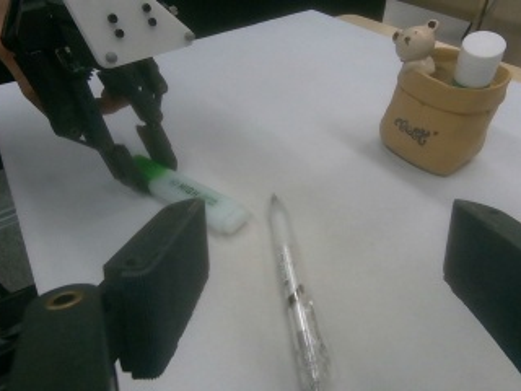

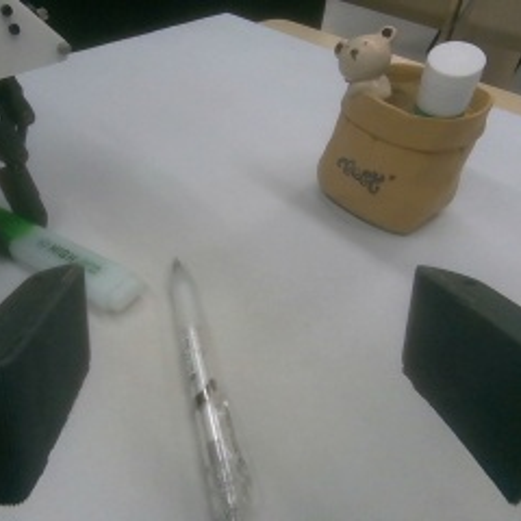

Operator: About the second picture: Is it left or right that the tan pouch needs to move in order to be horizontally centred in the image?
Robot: left
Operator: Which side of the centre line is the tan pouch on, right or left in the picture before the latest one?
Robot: right
